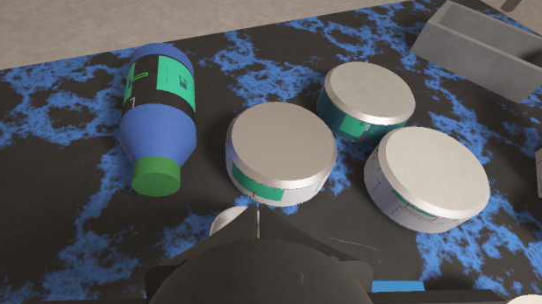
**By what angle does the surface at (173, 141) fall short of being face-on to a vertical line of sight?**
49°

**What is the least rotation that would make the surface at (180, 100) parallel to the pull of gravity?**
48°

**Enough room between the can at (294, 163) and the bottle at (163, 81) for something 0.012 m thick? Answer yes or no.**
Yes

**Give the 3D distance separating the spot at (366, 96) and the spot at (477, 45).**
0.185 m

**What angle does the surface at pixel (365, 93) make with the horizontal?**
0°

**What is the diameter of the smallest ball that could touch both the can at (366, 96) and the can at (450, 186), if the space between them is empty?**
0.005 m

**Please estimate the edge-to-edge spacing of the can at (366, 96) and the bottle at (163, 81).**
0.116 m

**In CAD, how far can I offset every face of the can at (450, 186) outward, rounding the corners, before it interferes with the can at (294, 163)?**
0.032 m

